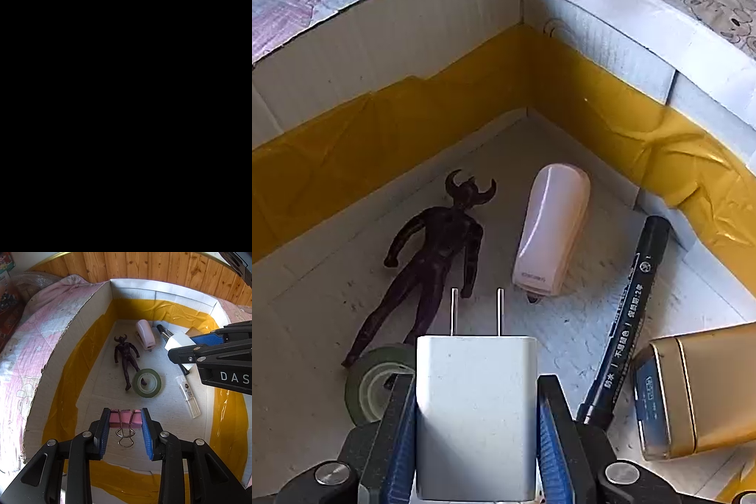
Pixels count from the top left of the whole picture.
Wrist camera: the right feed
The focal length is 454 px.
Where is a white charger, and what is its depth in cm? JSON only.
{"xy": [476, 416], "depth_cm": 10.4}
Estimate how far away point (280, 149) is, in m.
0.175
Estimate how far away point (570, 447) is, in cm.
8.6
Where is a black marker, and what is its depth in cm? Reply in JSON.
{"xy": [627, 321], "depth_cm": 20.2}
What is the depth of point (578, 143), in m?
0.237
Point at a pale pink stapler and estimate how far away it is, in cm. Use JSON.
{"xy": [550, 232], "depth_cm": 20.7}
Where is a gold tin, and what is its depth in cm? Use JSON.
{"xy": [712, 390], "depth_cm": 15.1}
